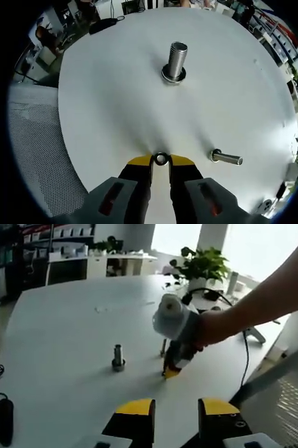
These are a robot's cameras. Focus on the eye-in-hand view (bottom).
Looking through the camera, the stud at (118, 357) is about 0.363 m away.
The segment joining the potted plant at (203, 264) and the point at (125, 361) has a length of 0.862 m.
Between the potted plant at (203, 264) and the point at (232, 291), the more distant from the lens is the point at (232, 291).
